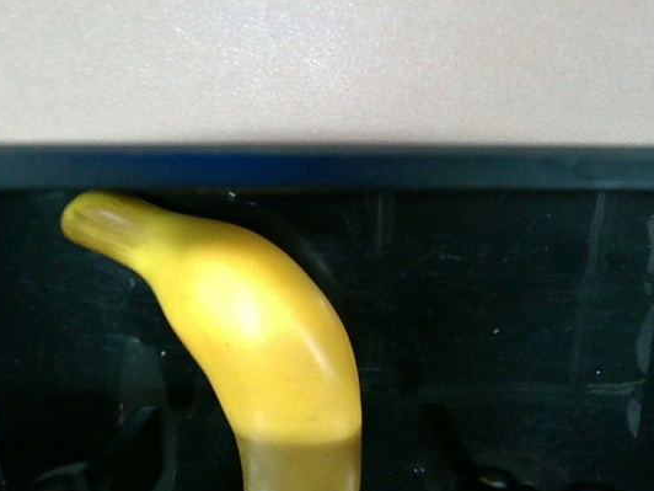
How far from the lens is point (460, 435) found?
0.165 m

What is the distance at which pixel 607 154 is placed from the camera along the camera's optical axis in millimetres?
139

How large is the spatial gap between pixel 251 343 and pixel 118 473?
4.7 cm

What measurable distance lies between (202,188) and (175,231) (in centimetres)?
1.7

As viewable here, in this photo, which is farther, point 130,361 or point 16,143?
point 130,361

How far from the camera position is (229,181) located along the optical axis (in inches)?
5.33

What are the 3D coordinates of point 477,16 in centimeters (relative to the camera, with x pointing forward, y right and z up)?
(13.0, 4.1, 6.3)

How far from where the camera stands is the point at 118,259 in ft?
0.430

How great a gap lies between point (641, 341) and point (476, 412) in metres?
0.059

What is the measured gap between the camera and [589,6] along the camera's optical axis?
0.427 feet

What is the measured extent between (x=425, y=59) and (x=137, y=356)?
12.7cm

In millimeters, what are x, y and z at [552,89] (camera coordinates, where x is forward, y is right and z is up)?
(136, 65, 45)

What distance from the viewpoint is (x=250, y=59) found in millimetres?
130

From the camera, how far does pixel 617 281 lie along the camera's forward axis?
0.151 meters

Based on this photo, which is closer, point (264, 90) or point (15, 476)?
point (264, 90)

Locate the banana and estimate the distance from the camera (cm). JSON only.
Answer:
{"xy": [253, 334], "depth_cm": 11.8}

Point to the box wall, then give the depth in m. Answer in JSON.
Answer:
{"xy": [418, 169], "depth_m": 0.138}

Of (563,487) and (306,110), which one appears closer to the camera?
(306,110)

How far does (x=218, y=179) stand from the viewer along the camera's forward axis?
13.5 centimetres
